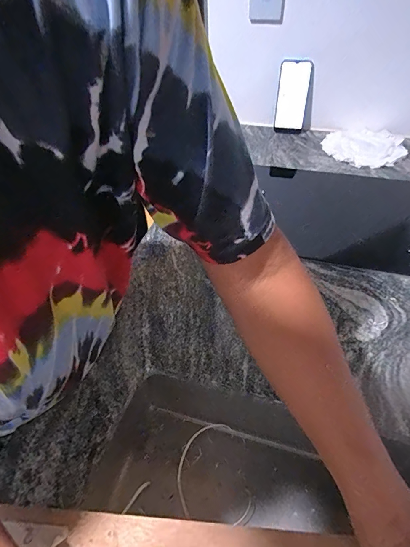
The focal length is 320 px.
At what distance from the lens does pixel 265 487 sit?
492 millimetres

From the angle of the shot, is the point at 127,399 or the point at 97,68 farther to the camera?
the point at 127,399

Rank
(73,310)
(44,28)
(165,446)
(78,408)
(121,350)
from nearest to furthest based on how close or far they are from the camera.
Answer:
(44,28), (73,310), (78,408), (121,350), (165,446)

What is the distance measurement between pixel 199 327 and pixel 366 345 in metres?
0.22

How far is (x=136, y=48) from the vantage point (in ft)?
0.56

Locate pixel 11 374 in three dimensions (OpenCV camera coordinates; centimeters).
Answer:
(-15.1, 7.9, 25.2)

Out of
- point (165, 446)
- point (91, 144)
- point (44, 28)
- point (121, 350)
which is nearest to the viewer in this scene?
point (44, 28)

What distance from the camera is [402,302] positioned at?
45.9cm

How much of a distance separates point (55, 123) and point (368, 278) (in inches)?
18.25

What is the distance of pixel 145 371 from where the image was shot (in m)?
0.40

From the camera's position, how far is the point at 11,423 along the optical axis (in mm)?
350

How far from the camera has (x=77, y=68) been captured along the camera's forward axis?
16.6cm

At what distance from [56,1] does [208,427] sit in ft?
1.86

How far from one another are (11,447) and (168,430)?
0.27 m

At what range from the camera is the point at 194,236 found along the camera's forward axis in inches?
9.81

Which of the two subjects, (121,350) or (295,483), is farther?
(295,483)

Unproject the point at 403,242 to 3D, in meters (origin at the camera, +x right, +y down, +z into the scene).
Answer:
(0.395, -0.061, 0.641)

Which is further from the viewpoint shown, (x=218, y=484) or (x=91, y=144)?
(x=218, y=484)

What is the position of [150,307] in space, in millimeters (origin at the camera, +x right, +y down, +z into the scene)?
(-80, 49, 470)

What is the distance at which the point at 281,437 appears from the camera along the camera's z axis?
52.9 centimetres

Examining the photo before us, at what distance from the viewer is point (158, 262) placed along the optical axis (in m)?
0.54

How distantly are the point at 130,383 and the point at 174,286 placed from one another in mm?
160

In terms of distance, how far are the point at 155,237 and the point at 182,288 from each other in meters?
0.13
